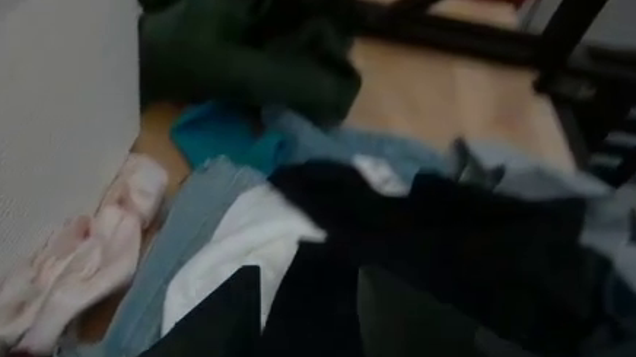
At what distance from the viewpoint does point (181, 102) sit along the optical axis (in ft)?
1.58

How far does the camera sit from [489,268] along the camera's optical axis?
24.5cm

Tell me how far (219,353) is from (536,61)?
2.291ft

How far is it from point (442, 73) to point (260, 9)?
0.916 ft

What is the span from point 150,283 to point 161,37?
266mm

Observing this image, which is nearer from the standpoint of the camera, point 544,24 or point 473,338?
point 473,338

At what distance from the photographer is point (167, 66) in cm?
45.5

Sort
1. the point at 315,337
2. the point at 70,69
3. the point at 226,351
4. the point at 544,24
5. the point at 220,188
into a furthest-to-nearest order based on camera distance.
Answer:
the point at 544,24 → the point at 220,188 → the point at 70,69 → the point at 315,337 → the point at 226,351

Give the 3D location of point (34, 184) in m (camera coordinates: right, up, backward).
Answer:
(-0.157, -0.003, -0.245)

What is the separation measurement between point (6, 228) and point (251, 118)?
280 millimetres

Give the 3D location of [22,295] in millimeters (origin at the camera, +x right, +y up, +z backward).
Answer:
(-158, -62, -232)

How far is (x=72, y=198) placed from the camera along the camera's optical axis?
0.975ft

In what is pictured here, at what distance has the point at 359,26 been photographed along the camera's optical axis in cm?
64.4

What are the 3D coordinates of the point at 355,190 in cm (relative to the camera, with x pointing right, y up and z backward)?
(2.2, -0.8, -29.9)

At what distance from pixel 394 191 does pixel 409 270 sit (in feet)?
0.28

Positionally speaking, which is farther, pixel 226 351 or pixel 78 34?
pixel 78 34

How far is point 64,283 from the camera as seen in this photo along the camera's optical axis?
0.843 feet

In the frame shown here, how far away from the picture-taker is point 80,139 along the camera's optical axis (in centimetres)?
29.5

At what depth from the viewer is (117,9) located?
12.44 inches

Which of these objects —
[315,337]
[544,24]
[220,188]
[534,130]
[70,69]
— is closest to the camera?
[315,337]

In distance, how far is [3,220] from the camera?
222mm

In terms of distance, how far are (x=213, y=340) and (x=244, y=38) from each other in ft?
1.35

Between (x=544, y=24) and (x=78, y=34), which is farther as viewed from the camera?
(x=544, y=24)
